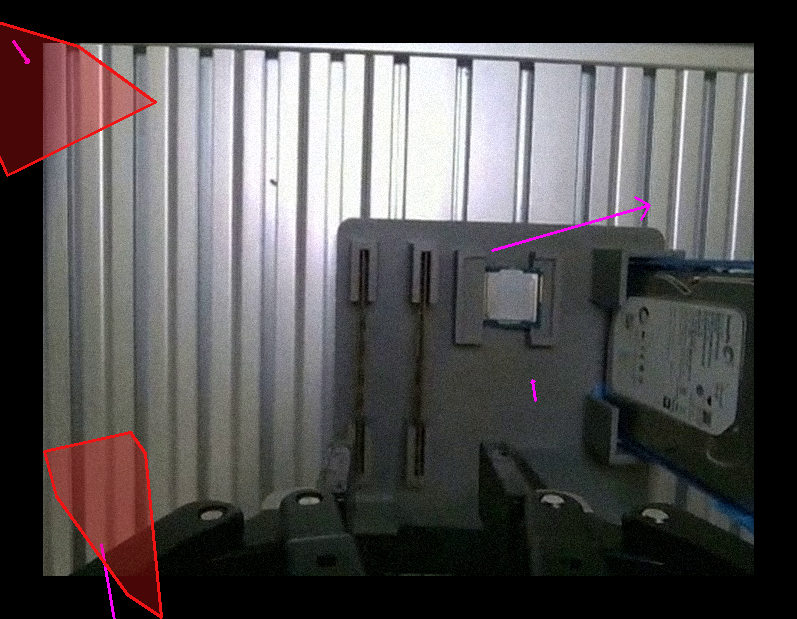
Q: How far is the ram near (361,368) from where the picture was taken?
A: 351 mm.
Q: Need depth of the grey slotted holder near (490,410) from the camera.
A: 361 mm.
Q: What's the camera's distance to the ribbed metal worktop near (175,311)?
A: 349 mm.
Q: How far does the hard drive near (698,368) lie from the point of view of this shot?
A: 272 mm.
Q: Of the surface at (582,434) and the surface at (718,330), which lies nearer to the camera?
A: The surface at (718,330).
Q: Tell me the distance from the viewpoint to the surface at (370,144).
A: 350 mm.
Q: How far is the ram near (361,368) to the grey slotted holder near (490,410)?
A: 86 mm.
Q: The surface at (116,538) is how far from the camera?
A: 358 mm.
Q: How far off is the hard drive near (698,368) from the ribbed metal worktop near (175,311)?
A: 293 mm.
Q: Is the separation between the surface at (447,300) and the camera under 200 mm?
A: No.
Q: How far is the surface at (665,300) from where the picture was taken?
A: 298 mm.
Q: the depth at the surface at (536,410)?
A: 364 mm.
